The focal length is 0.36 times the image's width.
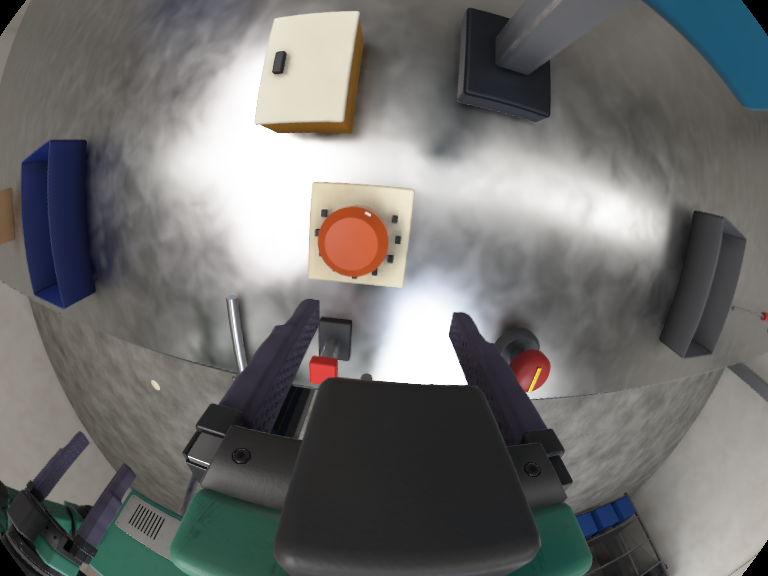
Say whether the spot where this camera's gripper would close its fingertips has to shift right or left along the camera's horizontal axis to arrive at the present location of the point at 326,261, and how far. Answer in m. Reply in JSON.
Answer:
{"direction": "left", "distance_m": 0.054}

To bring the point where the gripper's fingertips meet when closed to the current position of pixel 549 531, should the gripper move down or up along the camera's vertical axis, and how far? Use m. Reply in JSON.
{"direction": "down", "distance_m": 0.030}

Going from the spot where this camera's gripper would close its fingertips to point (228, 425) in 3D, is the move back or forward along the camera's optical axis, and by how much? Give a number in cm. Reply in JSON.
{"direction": "back", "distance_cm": 10.5}

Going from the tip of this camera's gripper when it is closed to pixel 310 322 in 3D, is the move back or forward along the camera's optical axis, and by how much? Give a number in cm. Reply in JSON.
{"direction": "back", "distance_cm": 2.4}

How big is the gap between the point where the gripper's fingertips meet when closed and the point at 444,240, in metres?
0.16

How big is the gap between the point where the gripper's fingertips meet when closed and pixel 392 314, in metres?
0.16

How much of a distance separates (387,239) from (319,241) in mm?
62

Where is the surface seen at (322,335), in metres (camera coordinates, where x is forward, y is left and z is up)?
(0.325, 0.074, -0.057)

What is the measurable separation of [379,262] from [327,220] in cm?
6.1

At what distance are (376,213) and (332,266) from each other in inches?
2.58

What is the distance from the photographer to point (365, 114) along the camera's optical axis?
0.25m

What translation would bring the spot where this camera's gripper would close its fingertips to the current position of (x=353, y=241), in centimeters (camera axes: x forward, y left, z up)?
(7.2, 2.8, 5.9)

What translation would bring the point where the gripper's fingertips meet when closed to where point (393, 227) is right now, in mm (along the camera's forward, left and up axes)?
(120, -9, 83)

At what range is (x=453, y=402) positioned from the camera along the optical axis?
0.04 m

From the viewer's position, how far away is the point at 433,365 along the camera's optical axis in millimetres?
353

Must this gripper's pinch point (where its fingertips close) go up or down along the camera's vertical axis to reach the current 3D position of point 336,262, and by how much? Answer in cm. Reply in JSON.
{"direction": "up", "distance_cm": 4.2}

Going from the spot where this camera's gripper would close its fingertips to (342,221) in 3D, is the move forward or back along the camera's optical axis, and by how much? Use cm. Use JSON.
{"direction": "forward", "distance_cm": 6.6}

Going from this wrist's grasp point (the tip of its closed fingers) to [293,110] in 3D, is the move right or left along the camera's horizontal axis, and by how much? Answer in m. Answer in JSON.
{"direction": "left", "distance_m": 0.081}

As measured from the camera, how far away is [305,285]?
12.61 inches

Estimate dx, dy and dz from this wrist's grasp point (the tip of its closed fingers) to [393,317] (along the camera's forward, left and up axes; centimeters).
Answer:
(16.3, -1.0, -1.7)
